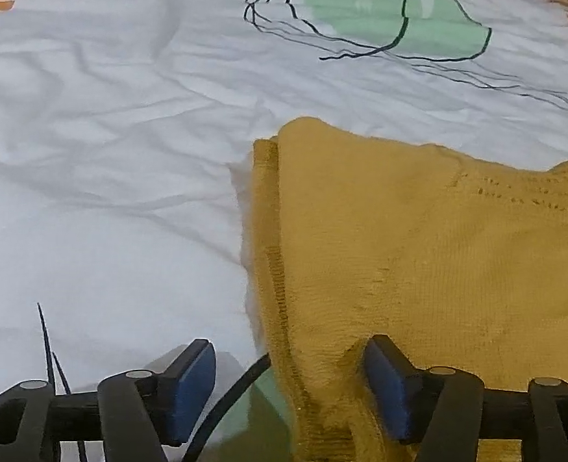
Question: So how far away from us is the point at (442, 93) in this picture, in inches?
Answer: 14.1 inches

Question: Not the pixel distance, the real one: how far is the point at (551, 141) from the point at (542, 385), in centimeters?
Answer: 29.7 centimeters

